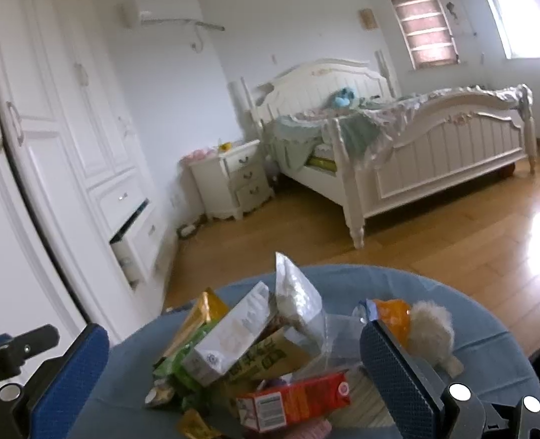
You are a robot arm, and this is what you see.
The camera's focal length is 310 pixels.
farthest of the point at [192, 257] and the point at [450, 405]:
The point at [192, 257].
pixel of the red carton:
[293, 401]
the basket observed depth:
Can't see any basket.
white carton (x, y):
[228, 344]
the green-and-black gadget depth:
No green-and-black gadget visible.
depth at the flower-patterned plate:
Not in this picture.
